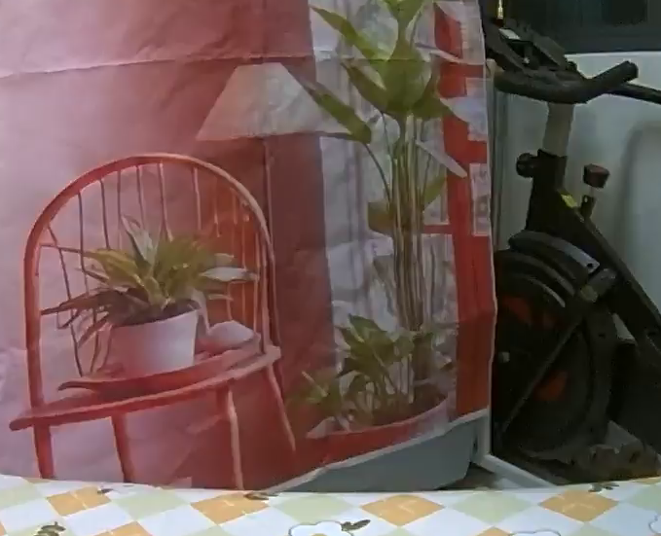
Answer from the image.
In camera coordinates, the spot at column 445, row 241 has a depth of 137 cm.
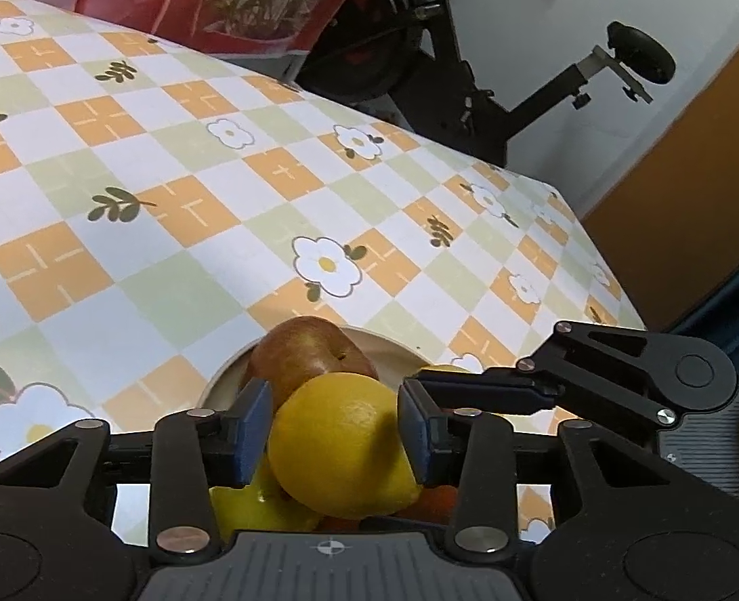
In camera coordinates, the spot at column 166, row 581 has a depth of 5 cm.
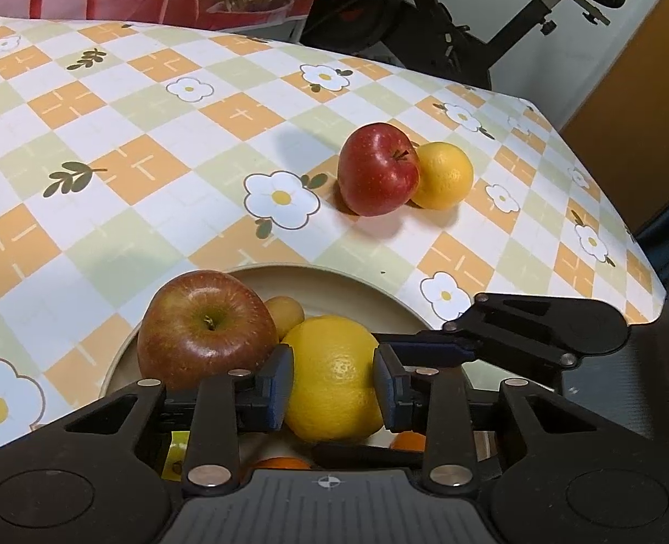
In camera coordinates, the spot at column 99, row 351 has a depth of 18 cm.
